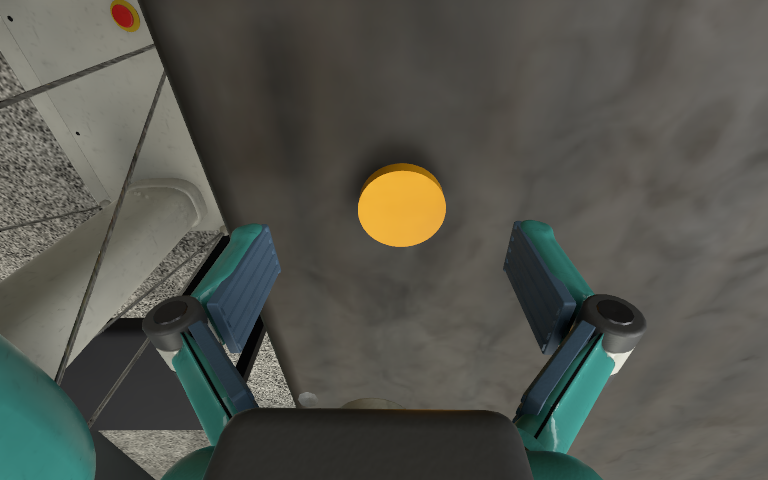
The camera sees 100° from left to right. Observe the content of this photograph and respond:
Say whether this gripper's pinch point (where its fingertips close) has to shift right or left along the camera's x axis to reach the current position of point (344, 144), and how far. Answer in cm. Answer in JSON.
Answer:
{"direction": "left", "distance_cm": 2.0}

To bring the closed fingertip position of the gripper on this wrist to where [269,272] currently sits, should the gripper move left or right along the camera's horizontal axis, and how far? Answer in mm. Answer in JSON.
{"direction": "left", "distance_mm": 48}

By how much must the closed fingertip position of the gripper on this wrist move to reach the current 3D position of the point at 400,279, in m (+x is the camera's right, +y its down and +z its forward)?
(0.007, 0.021, 0.052)

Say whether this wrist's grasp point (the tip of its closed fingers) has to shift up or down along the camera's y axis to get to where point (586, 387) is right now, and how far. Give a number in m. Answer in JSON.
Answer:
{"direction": "down", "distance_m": 0.033}

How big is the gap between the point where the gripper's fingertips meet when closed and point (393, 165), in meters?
0.036

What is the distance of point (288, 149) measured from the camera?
0.473 feet

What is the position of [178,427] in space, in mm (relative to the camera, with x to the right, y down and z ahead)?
(-580, 529, 922)

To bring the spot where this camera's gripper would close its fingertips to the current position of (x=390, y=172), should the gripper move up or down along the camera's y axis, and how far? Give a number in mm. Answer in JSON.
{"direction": "up", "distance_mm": 31}

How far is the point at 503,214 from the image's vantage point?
6.37 inches

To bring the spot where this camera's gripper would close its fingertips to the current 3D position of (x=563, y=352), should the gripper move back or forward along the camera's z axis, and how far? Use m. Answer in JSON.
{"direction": "back", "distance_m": 0.057}

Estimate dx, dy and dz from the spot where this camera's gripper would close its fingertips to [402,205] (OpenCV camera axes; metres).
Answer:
(0.006, -0.018, 0.011)

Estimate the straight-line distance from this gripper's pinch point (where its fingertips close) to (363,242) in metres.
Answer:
0.039

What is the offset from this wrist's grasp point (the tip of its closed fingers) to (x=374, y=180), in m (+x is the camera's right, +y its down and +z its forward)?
(-0.007, -0.028, 0.004)

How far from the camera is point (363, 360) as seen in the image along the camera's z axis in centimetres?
23.5

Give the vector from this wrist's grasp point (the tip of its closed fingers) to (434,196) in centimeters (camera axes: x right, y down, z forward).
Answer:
(2.0, -2.2, 0.8)

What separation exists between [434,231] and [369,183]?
3.9cm

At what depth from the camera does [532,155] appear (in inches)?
5.67

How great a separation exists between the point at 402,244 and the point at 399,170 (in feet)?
0.127

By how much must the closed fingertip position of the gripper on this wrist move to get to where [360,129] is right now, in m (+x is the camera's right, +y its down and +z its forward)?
(-0.012, -0.049, 0.002)

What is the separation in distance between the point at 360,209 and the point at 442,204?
0.122 feet
